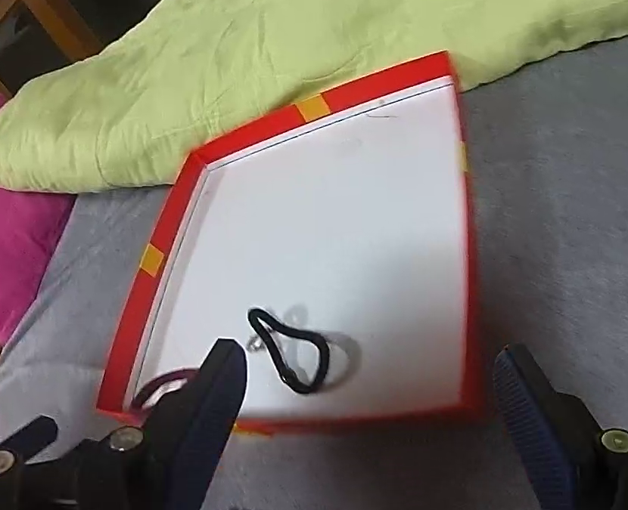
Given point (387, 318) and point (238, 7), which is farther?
point (238, 7)

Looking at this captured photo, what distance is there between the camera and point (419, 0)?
1.121 feet

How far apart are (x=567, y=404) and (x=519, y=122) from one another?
250 millimetres

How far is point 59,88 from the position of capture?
0.539 m

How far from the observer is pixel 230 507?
22.3 cm

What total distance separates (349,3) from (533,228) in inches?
10.53

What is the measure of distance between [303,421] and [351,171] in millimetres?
188

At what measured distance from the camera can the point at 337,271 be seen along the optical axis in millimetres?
278

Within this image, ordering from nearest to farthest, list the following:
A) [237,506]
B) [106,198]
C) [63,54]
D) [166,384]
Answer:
[237,506] < [166,384] < [106,198] < [63,54]

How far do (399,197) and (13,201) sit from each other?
1.844ft

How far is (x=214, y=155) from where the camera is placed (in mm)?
438

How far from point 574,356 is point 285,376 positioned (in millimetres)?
148

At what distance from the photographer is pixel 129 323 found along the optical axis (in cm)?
34.5

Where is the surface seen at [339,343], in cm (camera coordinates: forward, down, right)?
(24.6, 4.8, 1.3)

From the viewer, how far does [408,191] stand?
0.284 m

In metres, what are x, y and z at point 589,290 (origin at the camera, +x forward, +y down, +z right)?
(0.191, 0.019, 0.128)

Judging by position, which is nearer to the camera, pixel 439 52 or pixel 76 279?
pixel 439 52

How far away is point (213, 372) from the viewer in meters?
0.102

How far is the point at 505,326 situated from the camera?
205 mm

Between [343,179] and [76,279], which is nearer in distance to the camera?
[343,179]

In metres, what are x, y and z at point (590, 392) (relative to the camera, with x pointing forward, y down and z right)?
(0.164, 0.060, 0.114)

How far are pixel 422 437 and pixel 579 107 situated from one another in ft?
0.754

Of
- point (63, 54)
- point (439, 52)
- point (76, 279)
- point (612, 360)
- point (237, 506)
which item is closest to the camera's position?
point (612, 360)
